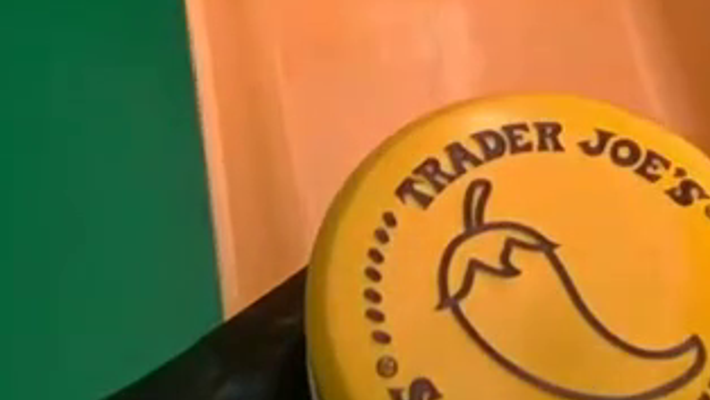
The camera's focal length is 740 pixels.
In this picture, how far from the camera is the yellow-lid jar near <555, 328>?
2.9 inches.

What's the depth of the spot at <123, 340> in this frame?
7.3 inches.

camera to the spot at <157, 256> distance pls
7.5 inches.

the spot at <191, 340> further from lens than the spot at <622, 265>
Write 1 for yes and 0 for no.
1

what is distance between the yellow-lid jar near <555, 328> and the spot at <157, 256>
5.3 inches.

